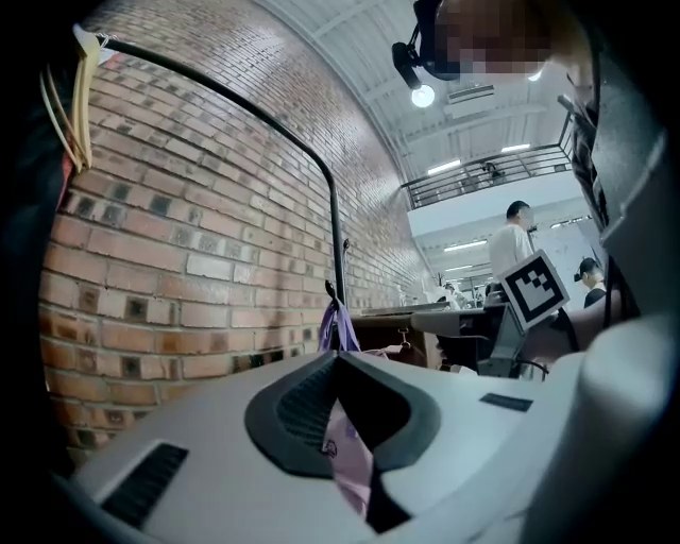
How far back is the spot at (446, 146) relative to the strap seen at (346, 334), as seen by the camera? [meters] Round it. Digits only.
3.6
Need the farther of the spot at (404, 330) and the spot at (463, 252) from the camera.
spot at (463, 252)
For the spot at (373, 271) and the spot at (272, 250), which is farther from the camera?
spot at (373, 271)
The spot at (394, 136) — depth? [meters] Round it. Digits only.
3.9
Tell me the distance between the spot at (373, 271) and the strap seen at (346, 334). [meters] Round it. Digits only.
0.9
